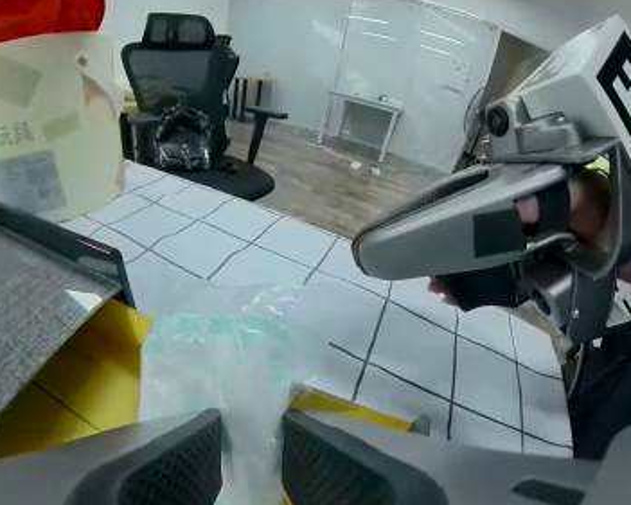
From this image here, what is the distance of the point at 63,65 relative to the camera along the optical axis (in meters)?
0.150

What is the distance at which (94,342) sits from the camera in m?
0.121

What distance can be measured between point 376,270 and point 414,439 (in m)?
0.082

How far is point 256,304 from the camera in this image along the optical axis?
7.68 inches

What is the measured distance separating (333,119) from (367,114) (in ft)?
1.712

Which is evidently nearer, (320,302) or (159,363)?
(159,363)

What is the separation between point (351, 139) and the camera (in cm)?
417.5

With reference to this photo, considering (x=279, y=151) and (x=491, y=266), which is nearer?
(x=491, y=266)

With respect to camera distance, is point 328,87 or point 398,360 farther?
point 328,87

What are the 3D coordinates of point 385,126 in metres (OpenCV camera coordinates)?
(1.082, -1.861, 3.970)

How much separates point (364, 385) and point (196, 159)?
4.131 ft

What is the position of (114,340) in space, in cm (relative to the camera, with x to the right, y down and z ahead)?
(-11.3, 5.0, 12.1)

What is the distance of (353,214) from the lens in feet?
7.333

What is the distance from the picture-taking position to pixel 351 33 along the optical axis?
3590 millimetres

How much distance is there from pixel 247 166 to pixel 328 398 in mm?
1309

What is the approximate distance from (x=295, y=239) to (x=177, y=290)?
133 millimetres

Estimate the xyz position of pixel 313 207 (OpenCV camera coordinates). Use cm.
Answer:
(-1.0, -36.0, 219.0)

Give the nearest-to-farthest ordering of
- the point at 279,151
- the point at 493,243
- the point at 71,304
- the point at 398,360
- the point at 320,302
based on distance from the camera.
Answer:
the point at 71,304 → the point at 493,243 → the point at 398,360 → the point at 320,302 → the point at 279,151

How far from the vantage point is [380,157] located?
3793 mm

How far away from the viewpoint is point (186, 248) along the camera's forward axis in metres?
0.226

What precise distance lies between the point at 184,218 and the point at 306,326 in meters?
0.177

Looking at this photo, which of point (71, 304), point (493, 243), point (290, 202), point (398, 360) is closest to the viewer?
point (71, 304)

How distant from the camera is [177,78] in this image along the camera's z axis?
106.6 centimetres
